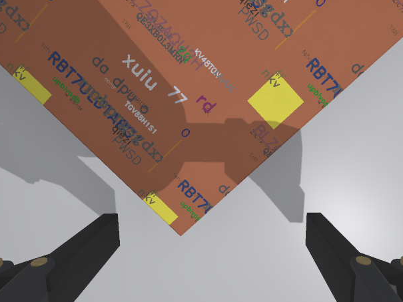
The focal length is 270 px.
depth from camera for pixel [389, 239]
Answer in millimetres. 144
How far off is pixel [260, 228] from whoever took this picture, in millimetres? 153
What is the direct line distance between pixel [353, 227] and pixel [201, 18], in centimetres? 13.5
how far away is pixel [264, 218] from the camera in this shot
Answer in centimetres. 15.1
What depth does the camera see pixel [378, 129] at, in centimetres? 13.4
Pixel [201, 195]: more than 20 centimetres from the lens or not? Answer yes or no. no
